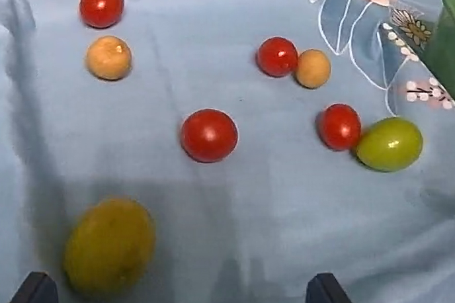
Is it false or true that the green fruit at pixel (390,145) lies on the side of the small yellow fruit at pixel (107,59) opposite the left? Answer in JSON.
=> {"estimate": "true"}
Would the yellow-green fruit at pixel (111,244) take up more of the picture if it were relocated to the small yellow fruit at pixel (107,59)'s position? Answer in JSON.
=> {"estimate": "no"}
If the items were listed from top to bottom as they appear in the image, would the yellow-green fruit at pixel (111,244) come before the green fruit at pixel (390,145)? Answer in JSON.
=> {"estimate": "no"}
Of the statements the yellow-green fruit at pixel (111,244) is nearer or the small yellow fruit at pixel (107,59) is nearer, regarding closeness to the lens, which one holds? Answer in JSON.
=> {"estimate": "the yellow-green fruit is nearer"}
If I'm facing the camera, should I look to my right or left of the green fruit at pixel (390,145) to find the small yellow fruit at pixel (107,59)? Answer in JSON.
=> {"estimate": "right"}
